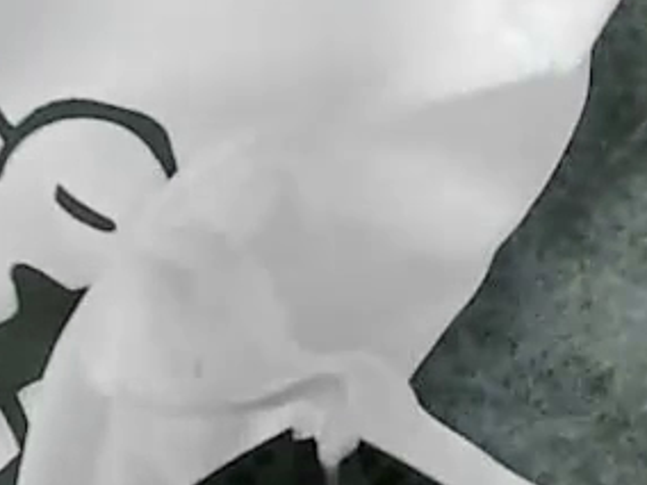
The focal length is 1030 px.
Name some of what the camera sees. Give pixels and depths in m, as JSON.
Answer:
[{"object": "white shirt", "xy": [206, 69], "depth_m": 0.150}]

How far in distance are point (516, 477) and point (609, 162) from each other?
0.162 ft

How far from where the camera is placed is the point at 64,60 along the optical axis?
152 mm

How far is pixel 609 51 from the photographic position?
0.157m

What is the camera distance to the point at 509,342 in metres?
0.155

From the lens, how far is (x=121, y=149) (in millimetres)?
151

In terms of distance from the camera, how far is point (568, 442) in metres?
0.152

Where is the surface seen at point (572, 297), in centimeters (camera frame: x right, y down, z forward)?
(3.8, 0.8, 15.4)

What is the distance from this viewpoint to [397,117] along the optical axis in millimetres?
145

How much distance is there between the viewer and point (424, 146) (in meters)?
0.144

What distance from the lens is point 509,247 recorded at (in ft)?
0.513

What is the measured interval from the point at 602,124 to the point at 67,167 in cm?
7.9

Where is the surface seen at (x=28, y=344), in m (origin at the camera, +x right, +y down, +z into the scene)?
(-0.041, 0.014, 0.147)
